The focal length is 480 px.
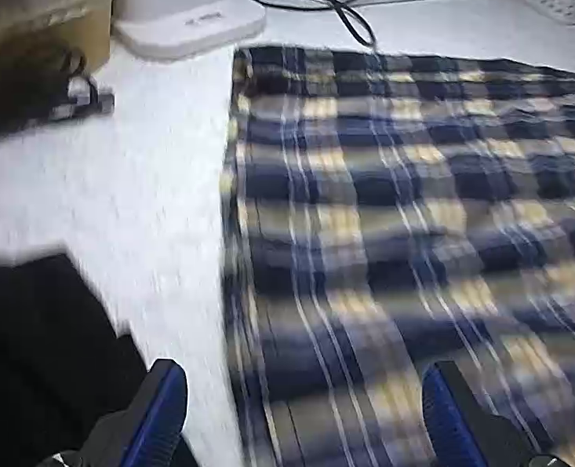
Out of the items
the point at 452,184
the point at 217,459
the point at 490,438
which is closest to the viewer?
the point at 490,438

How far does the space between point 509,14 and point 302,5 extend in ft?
0.661

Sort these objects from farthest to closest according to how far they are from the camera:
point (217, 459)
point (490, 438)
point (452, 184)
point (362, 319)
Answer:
1. point (452, 184)
2. point (362, 319)
3. point (217, 459)
4. point (490, 438)

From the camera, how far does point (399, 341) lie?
0.163 m

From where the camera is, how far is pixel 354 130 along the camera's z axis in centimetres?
23.3

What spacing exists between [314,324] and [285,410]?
0.033m

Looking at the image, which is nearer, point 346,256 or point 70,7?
point 346,256

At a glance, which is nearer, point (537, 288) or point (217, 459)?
point (217, 459)

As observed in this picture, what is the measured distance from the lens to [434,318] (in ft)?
0.554

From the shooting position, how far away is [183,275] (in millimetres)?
182

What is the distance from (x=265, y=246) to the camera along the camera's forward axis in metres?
0.182

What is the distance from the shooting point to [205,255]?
18.9 centimetres

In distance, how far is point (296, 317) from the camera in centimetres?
16.6

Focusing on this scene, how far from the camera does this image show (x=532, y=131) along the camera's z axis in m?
0.238

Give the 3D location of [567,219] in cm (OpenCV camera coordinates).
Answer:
(13.3, -0.8, 20.2)

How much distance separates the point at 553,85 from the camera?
0.869ft

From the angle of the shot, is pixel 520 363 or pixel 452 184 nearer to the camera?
pixel 520 363

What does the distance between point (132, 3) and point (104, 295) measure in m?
0.220

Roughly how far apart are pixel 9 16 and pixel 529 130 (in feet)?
0.976

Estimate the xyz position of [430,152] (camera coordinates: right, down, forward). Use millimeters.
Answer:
(69, -40, 225)

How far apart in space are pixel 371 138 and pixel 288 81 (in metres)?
0.055

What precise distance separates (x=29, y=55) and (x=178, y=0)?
11.9cm

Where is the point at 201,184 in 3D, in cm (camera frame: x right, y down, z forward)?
(-3.9, -2.2, 21.6)
